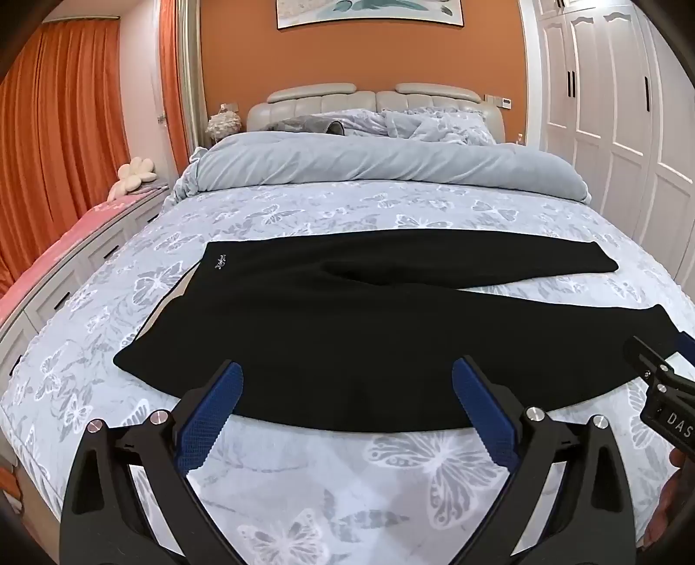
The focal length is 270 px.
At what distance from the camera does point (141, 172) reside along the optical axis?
1569 millimetres

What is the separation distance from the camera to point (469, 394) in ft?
0.31

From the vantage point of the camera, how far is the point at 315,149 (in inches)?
36.32

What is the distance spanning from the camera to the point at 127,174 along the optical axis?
1.55m

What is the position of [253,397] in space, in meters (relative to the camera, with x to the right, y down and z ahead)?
(-0.093, 0.116, 0.242)

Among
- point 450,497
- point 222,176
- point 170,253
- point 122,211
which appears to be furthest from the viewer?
point 122,211

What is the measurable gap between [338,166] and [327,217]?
37.3 cm

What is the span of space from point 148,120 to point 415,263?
230.7 centimetres

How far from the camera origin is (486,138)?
3.893ft

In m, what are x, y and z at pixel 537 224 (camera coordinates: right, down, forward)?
(0.515, -0.156, 0.570)

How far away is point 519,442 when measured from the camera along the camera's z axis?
58mm

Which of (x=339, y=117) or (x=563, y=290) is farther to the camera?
(x=339, y=117)

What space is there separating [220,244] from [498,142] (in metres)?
1.88

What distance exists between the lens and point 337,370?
0.26 m

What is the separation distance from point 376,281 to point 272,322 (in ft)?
0.49

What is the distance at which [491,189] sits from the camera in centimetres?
81.4

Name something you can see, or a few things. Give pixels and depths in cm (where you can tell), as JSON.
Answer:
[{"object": "bed", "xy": [391, 470], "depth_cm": 18.4}, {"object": "low drawer bench", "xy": [65, 261]}, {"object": "rolled grey duvet", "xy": [382, 165], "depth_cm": 87.0}]

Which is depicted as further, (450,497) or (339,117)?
(339,117)
